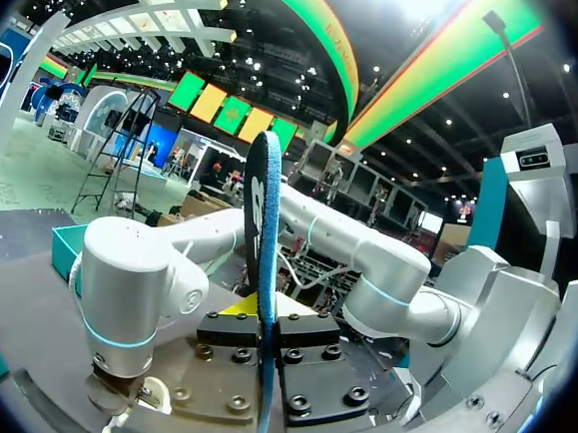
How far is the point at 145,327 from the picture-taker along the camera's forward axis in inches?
6.00

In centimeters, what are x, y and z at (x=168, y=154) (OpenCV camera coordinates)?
(-404.5, -211.9, 607.3)

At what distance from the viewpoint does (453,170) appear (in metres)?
5.076

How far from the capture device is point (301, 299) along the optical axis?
2.555 metres

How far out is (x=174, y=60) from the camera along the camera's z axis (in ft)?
16.933

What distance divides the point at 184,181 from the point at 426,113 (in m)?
7.382

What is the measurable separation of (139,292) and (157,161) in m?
7.555

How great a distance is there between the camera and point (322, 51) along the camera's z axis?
11.160 feet

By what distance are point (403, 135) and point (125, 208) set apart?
7046mm

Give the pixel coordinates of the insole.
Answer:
[263,228]

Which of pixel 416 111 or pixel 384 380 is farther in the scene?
pixel 416 111

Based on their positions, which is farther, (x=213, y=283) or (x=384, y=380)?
(x=384, y=380)

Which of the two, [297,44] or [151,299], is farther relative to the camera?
[297,44]

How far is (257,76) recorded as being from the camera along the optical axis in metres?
5.725

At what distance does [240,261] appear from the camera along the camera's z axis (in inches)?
146.27

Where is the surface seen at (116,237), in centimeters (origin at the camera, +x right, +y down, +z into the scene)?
(-14.6, 1.8, 13.5)

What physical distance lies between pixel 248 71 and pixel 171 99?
2.847 m

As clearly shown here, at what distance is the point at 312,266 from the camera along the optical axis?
2464mm
